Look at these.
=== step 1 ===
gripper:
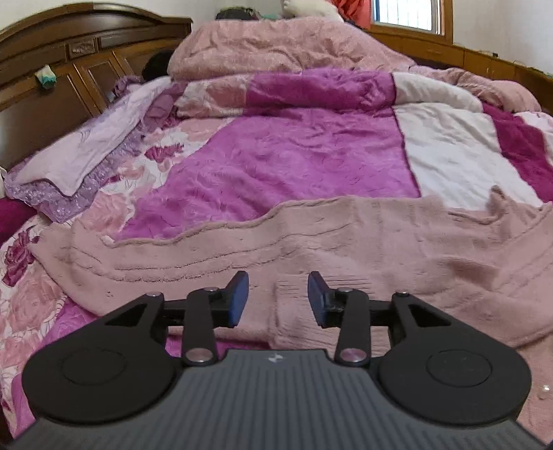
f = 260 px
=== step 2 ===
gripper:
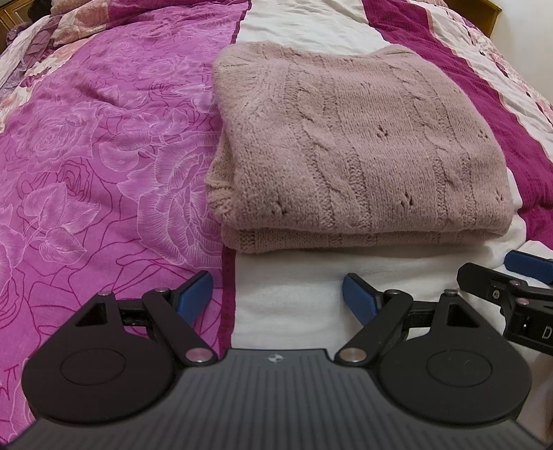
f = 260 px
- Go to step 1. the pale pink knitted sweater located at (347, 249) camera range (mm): 261
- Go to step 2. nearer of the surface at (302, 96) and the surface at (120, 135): surface at (302, 96)
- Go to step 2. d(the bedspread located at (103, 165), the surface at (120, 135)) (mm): 36
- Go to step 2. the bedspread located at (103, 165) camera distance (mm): 179
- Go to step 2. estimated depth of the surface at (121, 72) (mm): 270
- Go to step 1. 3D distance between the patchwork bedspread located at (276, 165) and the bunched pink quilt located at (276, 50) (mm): 602
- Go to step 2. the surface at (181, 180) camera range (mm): 178
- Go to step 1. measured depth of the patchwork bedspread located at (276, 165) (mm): 400
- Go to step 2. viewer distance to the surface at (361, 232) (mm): 137
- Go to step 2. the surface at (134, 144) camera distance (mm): 192
